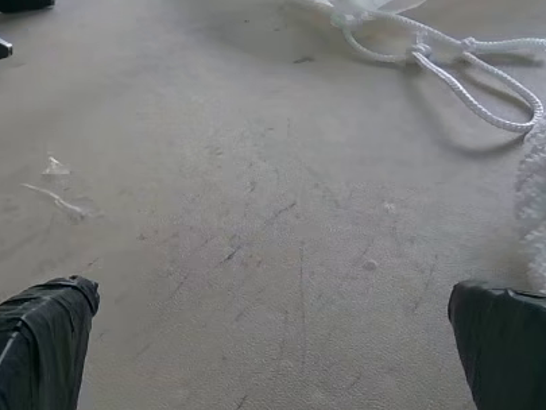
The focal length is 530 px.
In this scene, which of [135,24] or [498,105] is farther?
[135,24]

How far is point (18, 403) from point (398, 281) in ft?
0.35

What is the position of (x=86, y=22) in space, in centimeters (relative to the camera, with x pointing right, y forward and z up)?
(-9.7, 27.4, 9.5)

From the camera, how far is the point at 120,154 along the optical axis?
195 millimetres

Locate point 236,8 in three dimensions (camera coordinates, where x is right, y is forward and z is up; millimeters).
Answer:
(-19, 269, 97)

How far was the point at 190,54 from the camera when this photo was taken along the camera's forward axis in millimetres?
242

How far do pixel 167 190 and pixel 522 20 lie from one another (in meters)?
0.16

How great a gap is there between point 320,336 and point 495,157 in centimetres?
8.5

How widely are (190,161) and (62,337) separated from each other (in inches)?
4.53

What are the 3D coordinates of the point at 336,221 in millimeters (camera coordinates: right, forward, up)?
(19, 162, -5)

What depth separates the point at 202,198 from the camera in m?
0.17

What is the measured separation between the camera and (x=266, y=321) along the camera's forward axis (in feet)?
0.46

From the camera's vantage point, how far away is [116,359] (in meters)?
0.13

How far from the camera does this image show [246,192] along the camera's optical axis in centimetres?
17.5

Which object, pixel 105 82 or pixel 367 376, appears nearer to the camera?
pixel 367 376

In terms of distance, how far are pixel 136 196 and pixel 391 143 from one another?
0.09 metres

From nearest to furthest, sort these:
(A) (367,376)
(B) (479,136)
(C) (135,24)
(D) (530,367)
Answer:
1. (D) (530,367)
2. (A) (367,376)
3. (B) (479,136)
4. (C) (135,24)

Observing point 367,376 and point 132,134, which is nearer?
point 367,376

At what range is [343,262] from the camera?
0.15m

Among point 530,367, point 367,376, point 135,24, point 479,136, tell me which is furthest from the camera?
point 135,24

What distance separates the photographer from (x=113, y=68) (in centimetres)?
23.9

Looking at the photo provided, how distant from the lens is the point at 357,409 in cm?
11.9

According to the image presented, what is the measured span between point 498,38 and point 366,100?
6.0 cm
